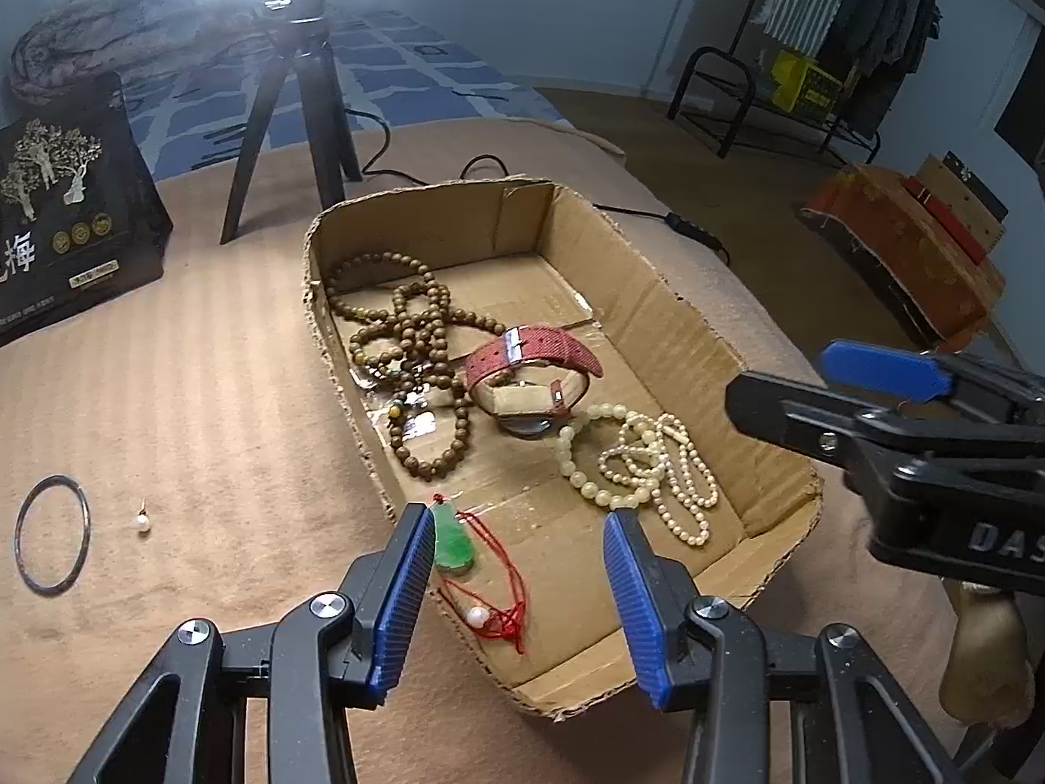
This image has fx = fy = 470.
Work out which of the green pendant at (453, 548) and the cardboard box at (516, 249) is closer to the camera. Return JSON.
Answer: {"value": "green pendant"}
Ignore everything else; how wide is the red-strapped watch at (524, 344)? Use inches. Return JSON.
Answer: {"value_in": 2.5}
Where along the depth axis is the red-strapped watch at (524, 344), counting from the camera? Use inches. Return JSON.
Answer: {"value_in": 7.9}
